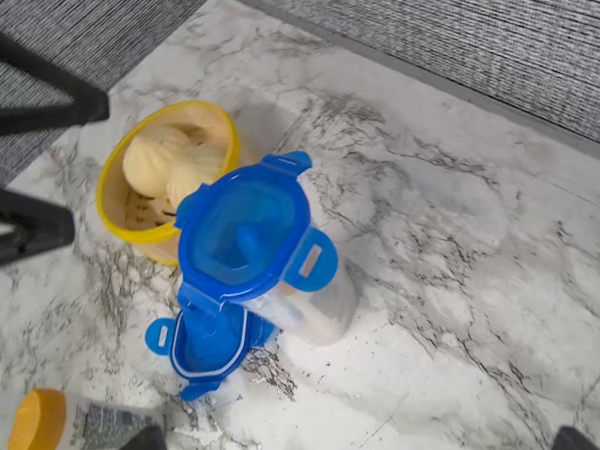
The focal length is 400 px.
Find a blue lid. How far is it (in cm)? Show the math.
Location: (244, 218)
Edge pixels: (242, 168), (248, 300)
Span in pixels = sqrt((248 - 242)**2 + (300 - 168)**2) = 132 px
Real span ~ 7.6 cm
Depth = focal length * real span / span in pixels = 400 * 7.6 / 132 = 23.0 cm
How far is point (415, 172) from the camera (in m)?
0.412
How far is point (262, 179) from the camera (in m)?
0.242
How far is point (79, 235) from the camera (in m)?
0.501
